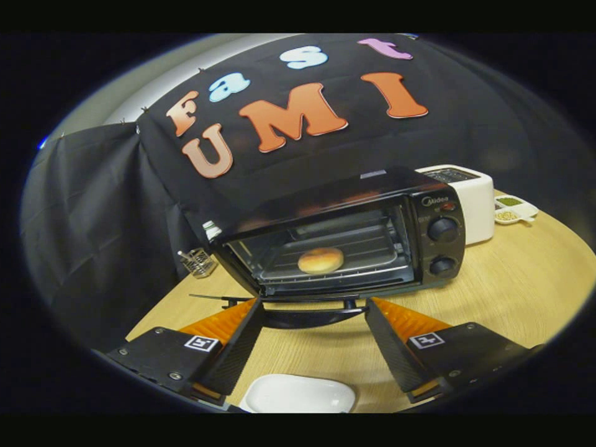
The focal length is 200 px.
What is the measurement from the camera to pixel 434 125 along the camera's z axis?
0.556 meters

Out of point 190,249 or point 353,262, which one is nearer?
point 353,262

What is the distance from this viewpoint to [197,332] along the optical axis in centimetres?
8.9

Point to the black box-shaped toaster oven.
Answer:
(340, 236)

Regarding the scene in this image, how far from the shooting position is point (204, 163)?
90.9 cm

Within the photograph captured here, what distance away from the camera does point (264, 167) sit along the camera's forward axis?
2.785 ft

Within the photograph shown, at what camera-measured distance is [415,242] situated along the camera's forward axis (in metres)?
0.209

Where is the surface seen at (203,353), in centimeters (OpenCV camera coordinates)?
(-4.3, 6.4, 6.3)

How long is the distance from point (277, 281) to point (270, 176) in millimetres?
641

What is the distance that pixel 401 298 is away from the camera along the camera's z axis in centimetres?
25.4

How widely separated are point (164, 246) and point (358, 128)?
1.141 meters

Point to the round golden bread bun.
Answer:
[320,260]

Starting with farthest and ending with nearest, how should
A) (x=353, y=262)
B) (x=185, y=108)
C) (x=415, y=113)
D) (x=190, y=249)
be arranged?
(x=190, y=249), (x=185, y=108), (x=415, y=113), (x=353, y=262)

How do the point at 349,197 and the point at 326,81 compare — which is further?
the point at 326,81

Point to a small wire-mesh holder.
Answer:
[198,262]

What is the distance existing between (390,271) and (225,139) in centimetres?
89.4

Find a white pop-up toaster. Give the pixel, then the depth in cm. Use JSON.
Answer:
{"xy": [473, 205], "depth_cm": 24.9}

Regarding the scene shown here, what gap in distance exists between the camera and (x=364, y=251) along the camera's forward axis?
0.310m

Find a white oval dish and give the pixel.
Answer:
(300, 393)

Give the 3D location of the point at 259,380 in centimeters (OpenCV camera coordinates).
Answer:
(-6.0, 23.9, 18.9)

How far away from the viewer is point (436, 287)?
240 millimetres

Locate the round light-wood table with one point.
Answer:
[508,292]

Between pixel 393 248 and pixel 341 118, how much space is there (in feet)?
2.050
